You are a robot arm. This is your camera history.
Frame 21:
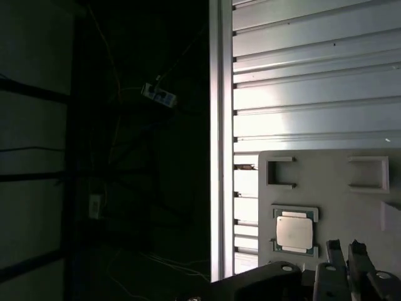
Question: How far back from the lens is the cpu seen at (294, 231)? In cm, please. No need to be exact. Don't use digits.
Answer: Twenty-nine centimetres.

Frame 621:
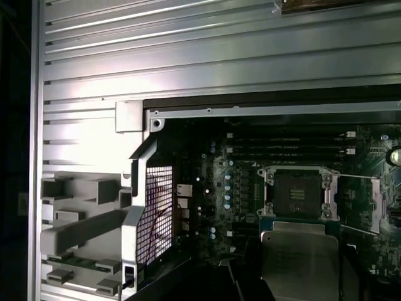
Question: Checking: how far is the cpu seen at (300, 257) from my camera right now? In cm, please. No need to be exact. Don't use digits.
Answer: Fourteen centimetres.

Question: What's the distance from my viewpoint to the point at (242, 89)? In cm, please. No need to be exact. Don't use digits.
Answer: Thirty-five centimetres.

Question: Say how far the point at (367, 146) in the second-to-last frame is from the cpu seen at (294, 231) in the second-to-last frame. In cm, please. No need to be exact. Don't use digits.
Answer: Thirteen centimetres.

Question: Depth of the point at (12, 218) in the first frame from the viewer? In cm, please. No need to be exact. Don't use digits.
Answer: One hundred twenty-two centimetres.

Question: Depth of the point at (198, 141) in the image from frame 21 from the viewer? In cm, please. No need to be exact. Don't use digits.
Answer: One hundred twenty-four centimetres.

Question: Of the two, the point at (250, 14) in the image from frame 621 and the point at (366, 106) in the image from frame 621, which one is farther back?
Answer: The point at (250, 14) in the image from frame 621.

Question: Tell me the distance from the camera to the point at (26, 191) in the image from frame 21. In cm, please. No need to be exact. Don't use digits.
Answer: One hundred twenty-nine centimetres.

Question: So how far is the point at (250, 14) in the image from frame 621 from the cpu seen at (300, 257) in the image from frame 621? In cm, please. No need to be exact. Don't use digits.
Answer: Thirty-three centimetres.

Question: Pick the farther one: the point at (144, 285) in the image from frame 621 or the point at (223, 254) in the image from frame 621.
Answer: The point at (223, 254) in the image from frame 621.

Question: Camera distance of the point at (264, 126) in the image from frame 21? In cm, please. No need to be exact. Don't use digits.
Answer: Thirty-two centimetres.

